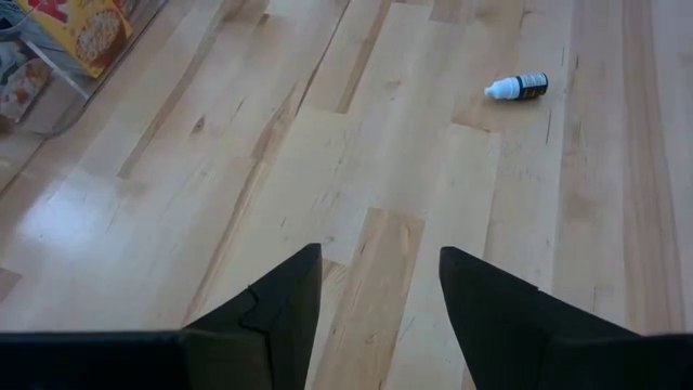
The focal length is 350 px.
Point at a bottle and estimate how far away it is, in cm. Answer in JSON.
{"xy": [523, 87], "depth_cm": 28.4}
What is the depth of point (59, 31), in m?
0.31
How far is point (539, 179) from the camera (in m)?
0.27
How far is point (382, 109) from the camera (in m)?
0.31
